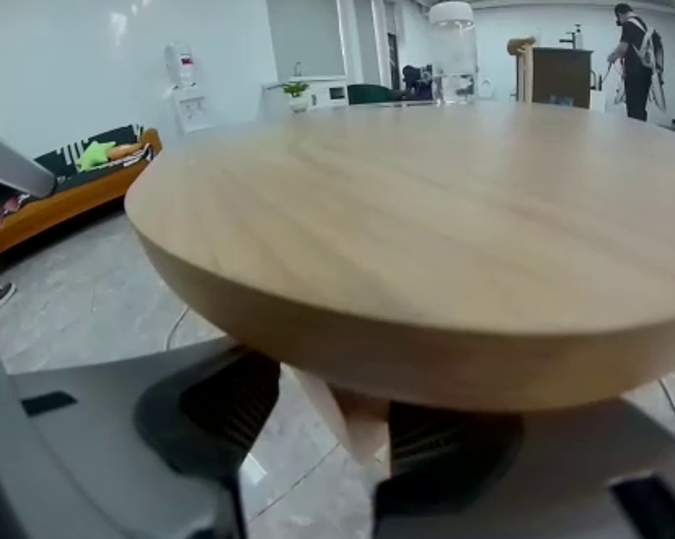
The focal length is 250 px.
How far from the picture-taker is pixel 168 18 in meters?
1.204

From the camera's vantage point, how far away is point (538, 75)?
0.879 m

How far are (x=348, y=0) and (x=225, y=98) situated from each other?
2696 mm

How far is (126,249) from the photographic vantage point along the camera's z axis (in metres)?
0.981

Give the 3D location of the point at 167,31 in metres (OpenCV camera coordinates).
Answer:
(-1.597, -2.060, 1.267)

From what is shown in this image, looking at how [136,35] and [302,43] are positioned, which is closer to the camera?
[136,35]

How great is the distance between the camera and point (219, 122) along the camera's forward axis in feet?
6.778

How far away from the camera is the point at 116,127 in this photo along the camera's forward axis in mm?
1429

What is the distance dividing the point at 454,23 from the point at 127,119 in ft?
8.345

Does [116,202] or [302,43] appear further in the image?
[302,43]

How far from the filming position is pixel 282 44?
2.123 m

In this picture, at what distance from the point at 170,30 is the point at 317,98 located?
66.90 inches

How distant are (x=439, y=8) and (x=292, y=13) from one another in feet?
11.158

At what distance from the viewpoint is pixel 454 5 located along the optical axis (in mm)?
188

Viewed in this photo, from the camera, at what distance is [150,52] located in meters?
1.289

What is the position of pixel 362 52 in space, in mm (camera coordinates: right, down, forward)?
(445, -3546, 3038)

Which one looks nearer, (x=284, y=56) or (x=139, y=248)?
(x=139, y=248)
